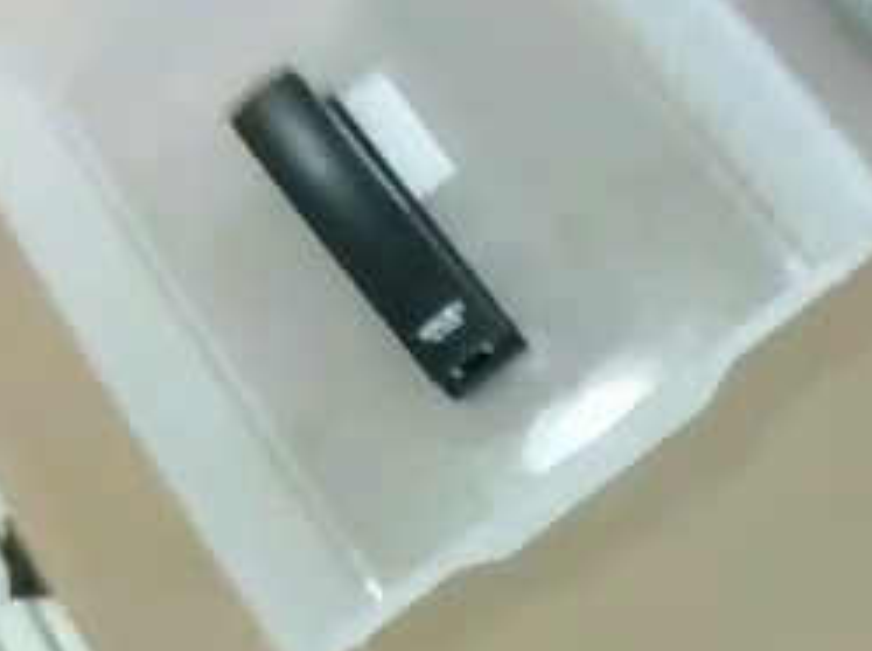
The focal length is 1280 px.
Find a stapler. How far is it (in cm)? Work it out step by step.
Pixel: (372, 225)
Endpoints: (262, 86), (492, 377)
Size in pixels = sqrt((492 - 262)^2 + (377 - 86)^2) = 371 px
Physical size ≈ 12.1 cm
Depth = focal length * physical size / size in pixels = 1280 * 12.1 / 371 = 41.7 cm
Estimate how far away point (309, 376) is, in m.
0.446
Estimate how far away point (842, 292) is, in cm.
41.6
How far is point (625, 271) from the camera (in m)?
0.428
